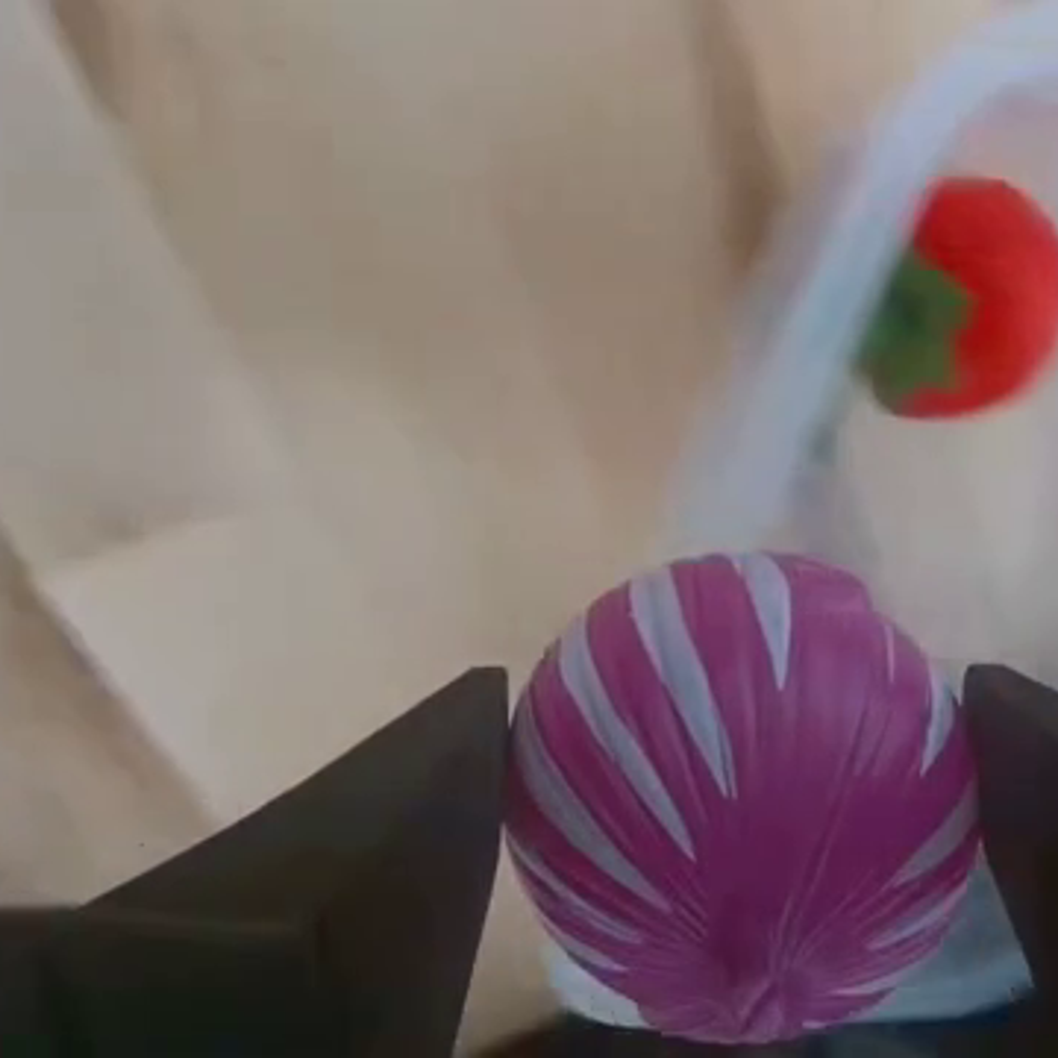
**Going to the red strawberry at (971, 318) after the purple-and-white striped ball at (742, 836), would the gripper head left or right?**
Right.

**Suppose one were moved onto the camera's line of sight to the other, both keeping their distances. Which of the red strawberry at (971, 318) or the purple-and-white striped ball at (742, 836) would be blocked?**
The red strawberry.

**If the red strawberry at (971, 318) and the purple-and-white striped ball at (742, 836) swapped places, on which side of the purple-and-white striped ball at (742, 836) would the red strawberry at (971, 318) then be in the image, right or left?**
Left.

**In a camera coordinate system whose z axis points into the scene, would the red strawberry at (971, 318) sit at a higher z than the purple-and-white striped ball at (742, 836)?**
Yes.

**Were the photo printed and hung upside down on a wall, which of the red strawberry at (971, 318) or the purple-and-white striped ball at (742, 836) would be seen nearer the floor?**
The red strawberry.

